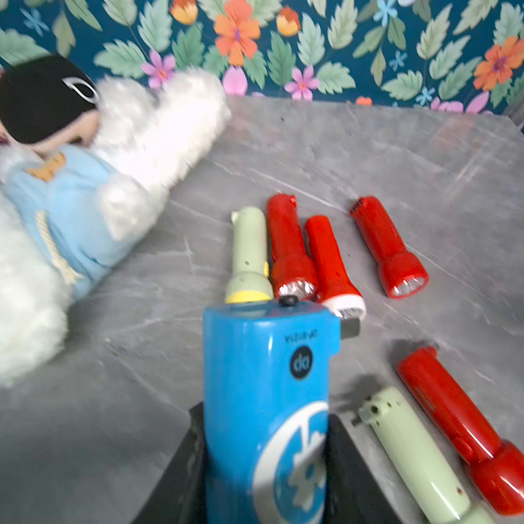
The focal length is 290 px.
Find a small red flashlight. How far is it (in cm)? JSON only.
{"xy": [403, 277], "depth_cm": 30.4}
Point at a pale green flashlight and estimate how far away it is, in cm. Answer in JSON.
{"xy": [249, 286], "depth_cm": 26.4}
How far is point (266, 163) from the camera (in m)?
0.420
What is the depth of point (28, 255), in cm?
21.0
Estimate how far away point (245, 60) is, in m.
0.500
